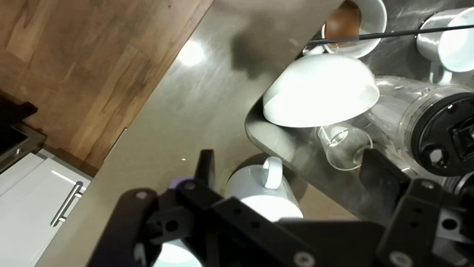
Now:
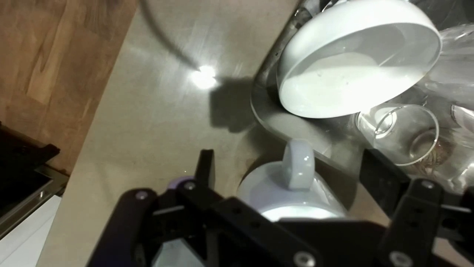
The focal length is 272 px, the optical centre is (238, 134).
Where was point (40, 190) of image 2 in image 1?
[17, 147]
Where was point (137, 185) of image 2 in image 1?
[155, 169]
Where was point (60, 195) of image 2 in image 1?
[35, 153]
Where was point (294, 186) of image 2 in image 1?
[268, 186]
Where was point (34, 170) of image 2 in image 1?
[11, 127]
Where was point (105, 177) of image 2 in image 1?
[132, 161]
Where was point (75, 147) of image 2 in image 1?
[55, 108]
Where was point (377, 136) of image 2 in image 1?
[330, 145]
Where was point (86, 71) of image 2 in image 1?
[73, 34]
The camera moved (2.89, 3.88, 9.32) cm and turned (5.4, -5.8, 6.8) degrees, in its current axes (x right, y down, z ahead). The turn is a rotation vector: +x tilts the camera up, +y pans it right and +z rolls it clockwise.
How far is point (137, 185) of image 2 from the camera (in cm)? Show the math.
Match in image 1: (155, 169)
Lens distortion: small
Without the rotation = (155, 169) rotated by (-5.4, 5.8, -6.8) degrees = (189, 202)
Disparity in x = 189 - 137 = 52 px
Pixels from centre = 189 - 238 = -49 px
Depth = (focal length · move right - pixels from centre · move ahead) / disparity = (272 · 2.89 - (-49) · 9.32) / 52 = (786.08 - (-456.68)) / 52 = 1242.76 / 52 = 23.9 cm
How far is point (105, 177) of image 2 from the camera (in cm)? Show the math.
Match in image 1: (132, 161)
Lens distortion: small
Without the rotation = (132, 161) rotated by (-5.4, 5.8, -6.8) degrees = (167, 196)
Disparity in x = 167 - 105 = 62 px
Pixels from centre = 167 - 238 = -71 px
Depth = (focal length · move right - pixels from centre · move ahead) / disparity = (272 · 2.89 - (-71) · 9.32) / 62 = (786.08 - (-661.72)) / 62 = 1447.8 / 62 = 23.4 cm
